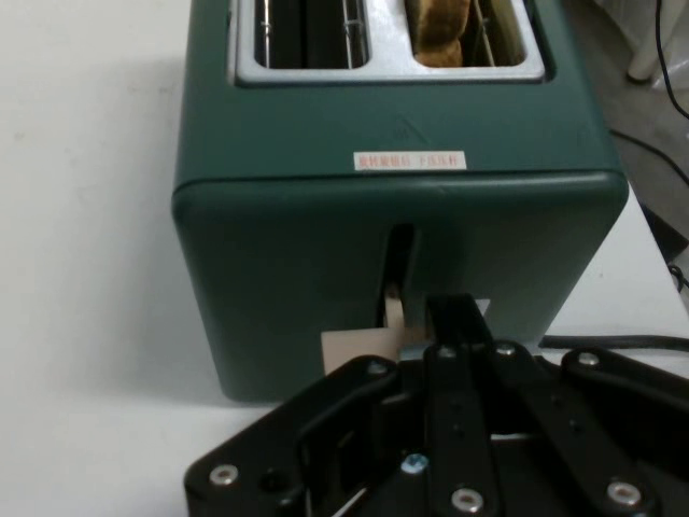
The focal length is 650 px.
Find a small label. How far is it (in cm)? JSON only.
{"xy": [393, 161], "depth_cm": 17.9}
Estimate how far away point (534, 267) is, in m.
0.21
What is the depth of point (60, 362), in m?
0.31
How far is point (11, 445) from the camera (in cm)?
28.7
